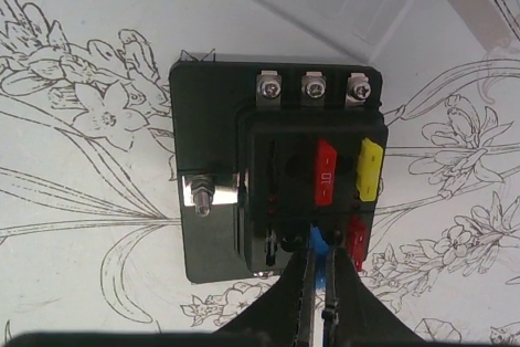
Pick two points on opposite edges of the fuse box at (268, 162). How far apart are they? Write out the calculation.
Actual span ≈ 6.9 cm
Edge pixels: (177, 170), (384, 153)
Span in the image = √((384 − 177)² + (170 − 153)²) = 208 px
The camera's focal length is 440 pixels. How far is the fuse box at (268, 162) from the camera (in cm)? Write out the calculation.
Distance = focal length × actual span / span in the image = 440 × 6.9 / 208 = 14.6 cm
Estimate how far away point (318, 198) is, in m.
0.141
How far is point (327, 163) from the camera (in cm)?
13.5
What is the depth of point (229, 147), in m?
0.146
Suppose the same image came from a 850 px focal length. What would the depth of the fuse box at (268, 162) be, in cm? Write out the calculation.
Distance = focal length × actual span / span in the image = 850 × 6.9 / 208 = 28.2 cm
